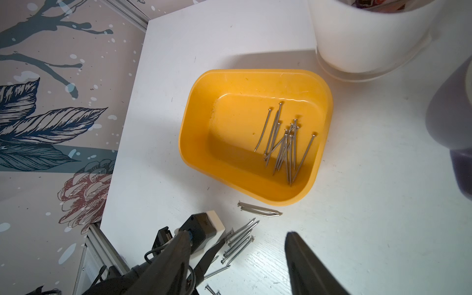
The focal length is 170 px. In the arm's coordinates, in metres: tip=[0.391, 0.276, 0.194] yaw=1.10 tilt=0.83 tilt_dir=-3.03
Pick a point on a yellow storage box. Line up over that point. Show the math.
Yellow storage box: pixel (204, 128)
Going straight down, the gripper lands at: (299, 204)
Offset right in the image ≈ -0.180 m
Offset up in the image ≈ 0.134 m
Image right, in the arm's axes = (cos(yaw), sin(yaw)) = (cos(1.10), sin(1.10)) = (0.454, 0.891)
Image up, in the arm's axes = (-sin(yaw), cos(yaw)) = (-0.891, 0.454)
Move = offset right × image right + offset up × image up = -0.180 × (0.454, 0.891) + 0.134 × (-0.891, 0.454) = (-0.201, -0.100) m
Goal = tip + move = (0.391, 0.276) + (-0.201, -0.100) = (0.190, 0.176) m
Length of the move = √((-0.201)² + (-0.100)²) = 0.225 m
Lined up before moving (within 0.02 m)? 0.225 ≥ 0.02, so no
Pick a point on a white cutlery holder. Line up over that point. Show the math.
White cutlery holder: pixel (370, 38)
Going straight down, the gripper lands at: (299, 204)
Offset right in the image ≈ 0.089 m
Offset up in the image ≈ 0.153 m
Image right, in the arm's axes = (cos(yaw), sin(yaw)) = (cos(1.10), sin(1.10)) = (0.454, 0.891)
Image up, in the arm's axes = (-sin(yaw), cos(yaw)) = (-0.891, 0.454)
Move = offset right × image right + offset up × image up = 0.089 × (0.454, 0.891) + 0.153 × (-0.891, 0.454) = (-0.096, 0.149) m
Goal = tip + move = (0.391, 0.276) + (-0.096, 0.149) = (0.295, 0.425) m
Length of the move = √((-0.096)² + 0.149²) = 0.177 m
Lined up before moving (within 0.02 m)? 0.177 ≥ 0.02, so no
